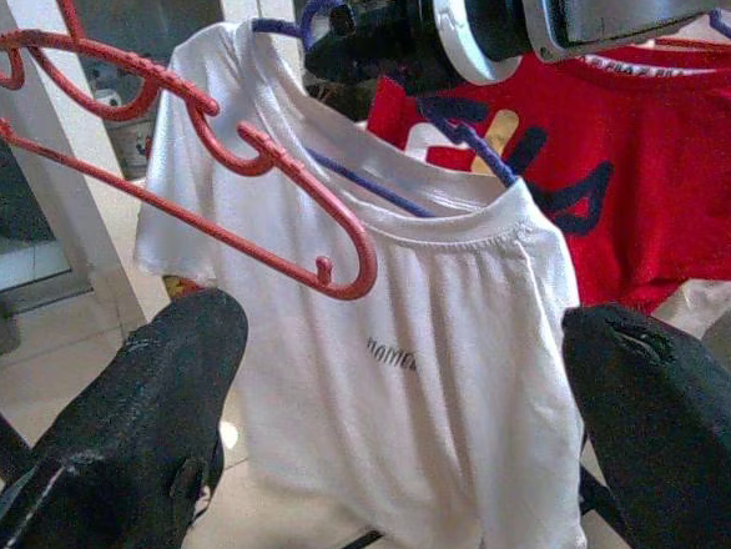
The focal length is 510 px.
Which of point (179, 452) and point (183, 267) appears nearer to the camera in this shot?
point (179, 452)

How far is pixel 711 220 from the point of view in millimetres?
504

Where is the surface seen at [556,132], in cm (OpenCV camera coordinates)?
(18.0, -13.3, 48.0)

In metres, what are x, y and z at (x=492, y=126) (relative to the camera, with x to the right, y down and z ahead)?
(0.120, -0.141, 0.487)

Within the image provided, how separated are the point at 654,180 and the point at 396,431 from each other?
34.3cm

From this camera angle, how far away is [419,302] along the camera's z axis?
0.35 meters

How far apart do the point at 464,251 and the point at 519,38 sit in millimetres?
126

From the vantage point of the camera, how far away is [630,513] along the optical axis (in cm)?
7.9

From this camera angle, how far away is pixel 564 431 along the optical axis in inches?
12.05

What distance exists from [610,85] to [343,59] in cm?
29.7

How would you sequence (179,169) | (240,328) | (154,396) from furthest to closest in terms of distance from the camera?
1. (179,169)
2. (240,328)
3. (154,396)

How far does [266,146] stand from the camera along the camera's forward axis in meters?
0.21

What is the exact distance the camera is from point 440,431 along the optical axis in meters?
0.41

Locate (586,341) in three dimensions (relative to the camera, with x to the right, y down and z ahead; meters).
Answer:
(0.041, 0.012, 0.094)

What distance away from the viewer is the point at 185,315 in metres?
0.08

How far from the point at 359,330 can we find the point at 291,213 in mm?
110

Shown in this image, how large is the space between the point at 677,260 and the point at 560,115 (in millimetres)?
210

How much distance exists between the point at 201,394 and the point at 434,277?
26.7 centimetres

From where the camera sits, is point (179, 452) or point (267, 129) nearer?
point (179, 452)

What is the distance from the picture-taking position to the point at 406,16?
235 mm

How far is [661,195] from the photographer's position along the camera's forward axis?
1.637ft

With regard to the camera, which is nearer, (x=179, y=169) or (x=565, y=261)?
(x=565, y=261)

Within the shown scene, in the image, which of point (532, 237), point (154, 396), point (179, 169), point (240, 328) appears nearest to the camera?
point (154, 396)
